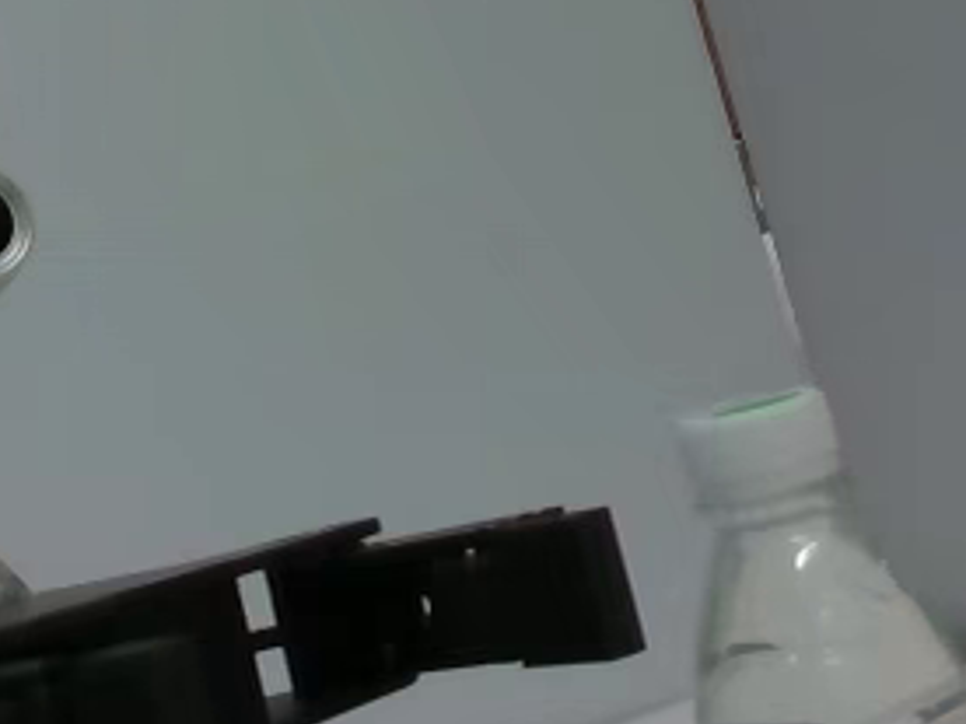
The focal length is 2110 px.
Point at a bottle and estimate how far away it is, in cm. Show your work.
Pixel: (841, 694)
Endpoints: (694, 706), (950, 648)
Size in the image = √((950 − 694)² + (706 − 648)²) = 262 px
Actual size ≈ 5.4 cm
Distance = focal length × actual size / size in the image = 2110 × 5.4 / 262 = 43.5 cm
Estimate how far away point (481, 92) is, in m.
0.938
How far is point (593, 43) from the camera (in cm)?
95.8
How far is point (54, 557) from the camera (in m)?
0.858
